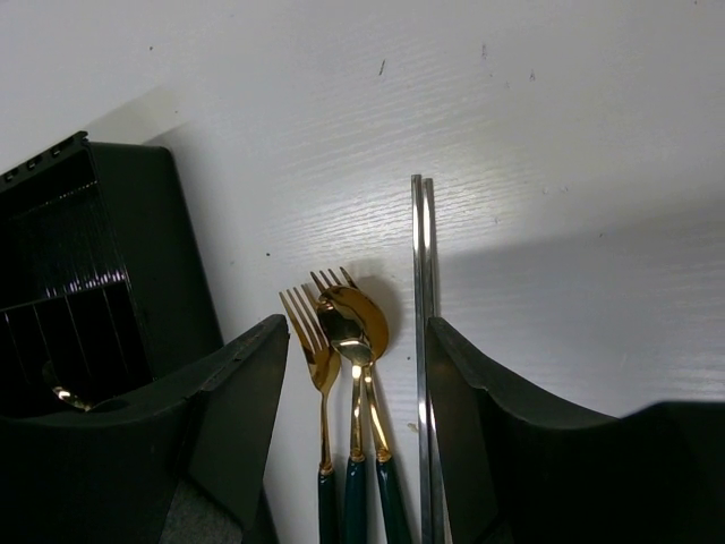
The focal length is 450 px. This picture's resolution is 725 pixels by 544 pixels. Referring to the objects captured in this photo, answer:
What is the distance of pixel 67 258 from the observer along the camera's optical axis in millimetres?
335

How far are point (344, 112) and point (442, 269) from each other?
89 mm

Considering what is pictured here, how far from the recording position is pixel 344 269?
9.17 inches

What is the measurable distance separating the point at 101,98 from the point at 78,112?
28 mm

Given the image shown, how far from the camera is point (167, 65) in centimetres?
26.1

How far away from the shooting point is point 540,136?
18.0cm

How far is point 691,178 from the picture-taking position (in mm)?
160

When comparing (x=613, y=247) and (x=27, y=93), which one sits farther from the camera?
(x=27, y=93)

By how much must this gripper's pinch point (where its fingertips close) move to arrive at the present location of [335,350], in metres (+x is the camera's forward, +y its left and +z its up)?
(0.092, 0.014, -0.025)

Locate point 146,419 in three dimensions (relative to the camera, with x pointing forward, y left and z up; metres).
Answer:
(0.062, 0.032, -0.021)

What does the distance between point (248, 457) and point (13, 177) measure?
0.271m

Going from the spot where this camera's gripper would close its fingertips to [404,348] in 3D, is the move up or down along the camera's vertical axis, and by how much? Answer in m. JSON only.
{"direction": "down", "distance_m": 0.021}

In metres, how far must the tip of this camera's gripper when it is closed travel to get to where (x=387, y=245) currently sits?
0.078

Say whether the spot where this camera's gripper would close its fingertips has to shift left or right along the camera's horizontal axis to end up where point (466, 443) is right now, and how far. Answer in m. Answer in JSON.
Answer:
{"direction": "right", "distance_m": 0.024}

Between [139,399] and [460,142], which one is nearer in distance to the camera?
[139,399]

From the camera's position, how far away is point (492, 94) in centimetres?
18.5

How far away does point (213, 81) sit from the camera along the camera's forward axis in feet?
0.815

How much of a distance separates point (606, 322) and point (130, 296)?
230mm

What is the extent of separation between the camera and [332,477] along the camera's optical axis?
0.254 meters

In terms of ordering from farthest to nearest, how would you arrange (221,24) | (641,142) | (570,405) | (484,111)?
(221,24) → (484,111) → (641,142) → (570,405)

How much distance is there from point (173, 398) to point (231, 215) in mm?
197

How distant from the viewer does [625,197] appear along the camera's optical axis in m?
0.171

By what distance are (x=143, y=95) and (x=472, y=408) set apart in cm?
28.6

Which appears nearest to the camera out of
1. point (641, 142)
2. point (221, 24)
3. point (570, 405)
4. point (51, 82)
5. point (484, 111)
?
point (570, 405)

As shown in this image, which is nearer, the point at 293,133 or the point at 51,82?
the point at 293,133

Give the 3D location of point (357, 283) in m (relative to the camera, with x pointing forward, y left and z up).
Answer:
(0.231, 0.008, -0.008)

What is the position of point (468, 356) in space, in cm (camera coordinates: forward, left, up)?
(10.3, -2.2, -2.0)
